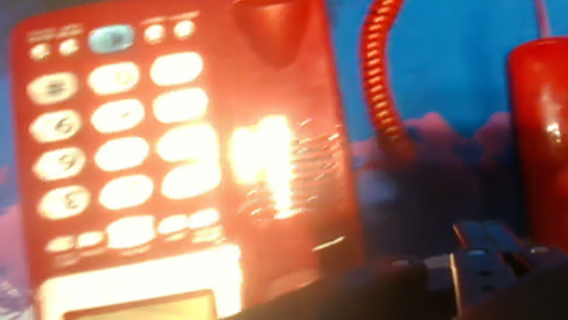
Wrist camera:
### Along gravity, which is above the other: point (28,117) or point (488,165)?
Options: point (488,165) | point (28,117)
point (28,117)

